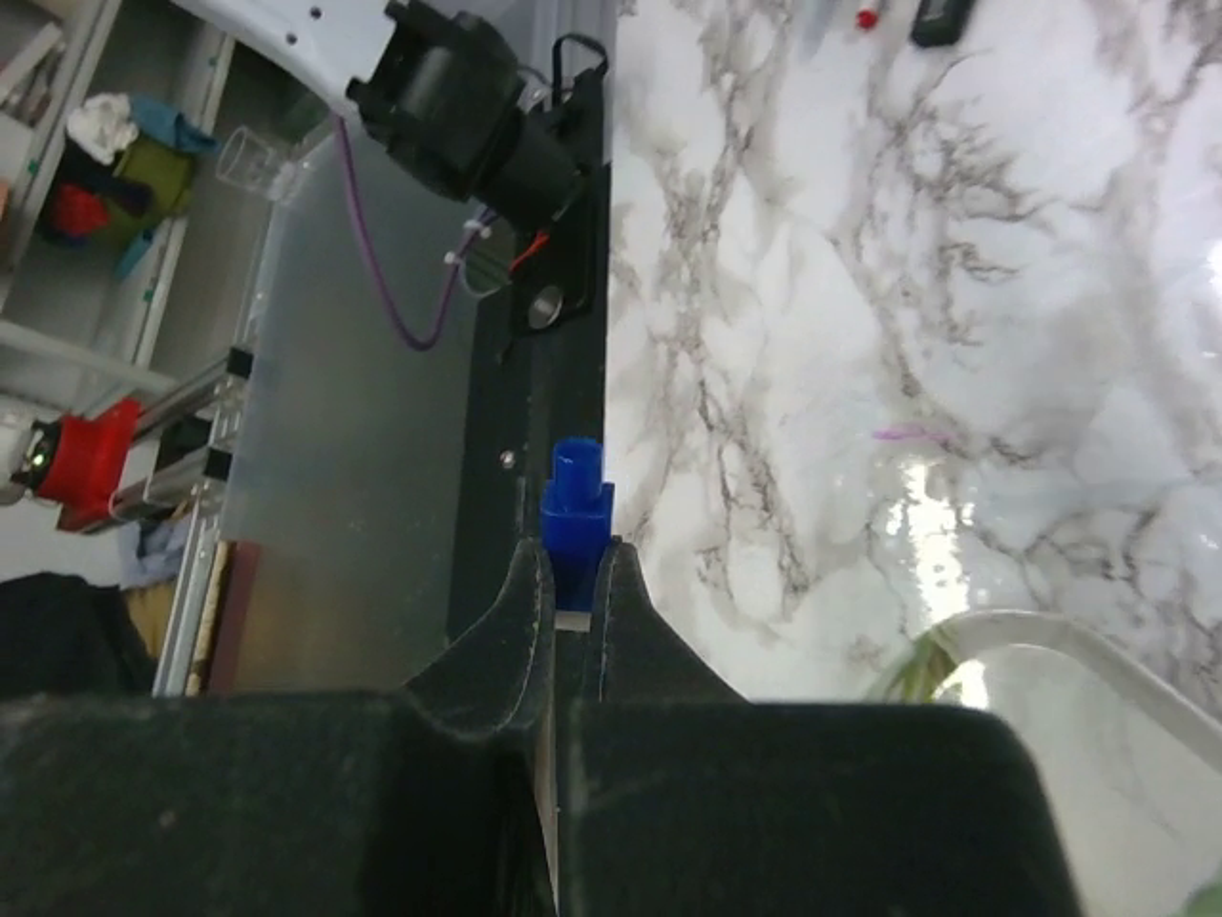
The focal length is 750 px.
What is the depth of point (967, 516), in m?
0.284
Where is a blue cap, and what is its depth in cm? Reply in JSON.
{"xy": [579, 501], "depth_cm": 13.8}
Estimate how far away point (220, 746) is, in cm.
3.3
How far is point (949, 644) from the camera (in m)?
0.264
